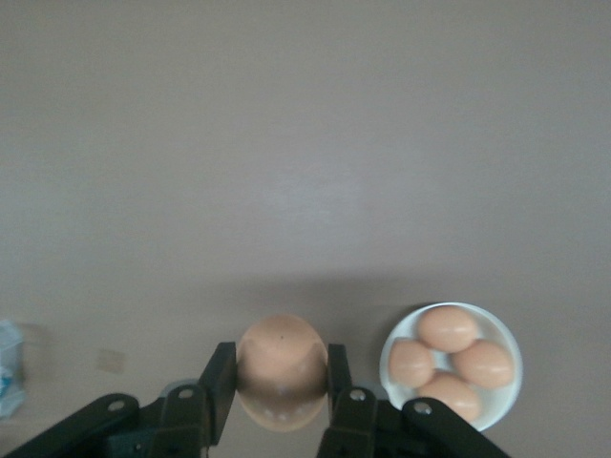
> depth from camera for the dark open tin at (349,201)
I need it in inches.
I can't answer that: there isn't a dark open tin in the photo.
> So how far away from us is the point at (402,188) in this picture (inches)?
Approx. 14.7 inches.
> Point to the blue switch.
I can't tell, because I don't see any blue switch.
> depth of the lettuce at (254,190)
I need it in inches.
I don't see any lettuce in this image.
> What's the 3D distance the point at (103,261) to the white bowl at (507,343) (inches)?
Approx. 16.1 inches.
